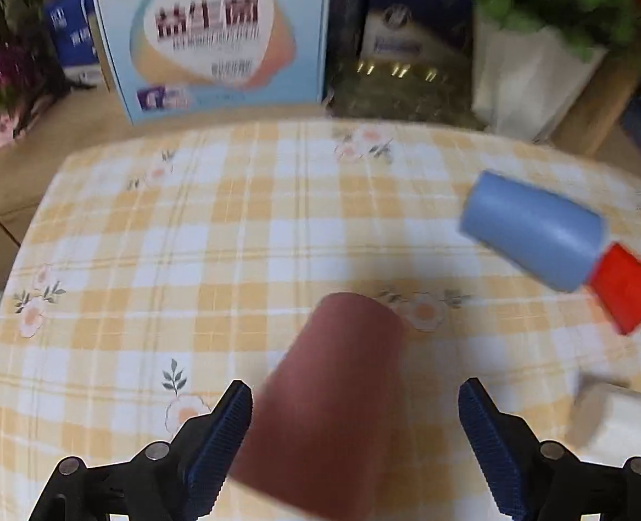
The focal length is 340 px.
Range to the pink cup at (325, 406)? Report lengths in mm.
121

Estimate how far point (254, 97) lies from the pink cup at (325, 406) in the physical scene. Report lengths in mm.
388

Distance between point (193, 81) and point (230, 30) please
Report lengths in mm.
82

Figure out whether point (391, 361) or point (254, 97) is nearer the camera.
point (391, 361)

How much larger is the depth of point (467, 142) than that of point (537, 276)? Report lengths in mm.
99

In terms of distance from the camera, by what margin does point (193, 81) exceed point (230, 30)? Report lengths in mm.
49

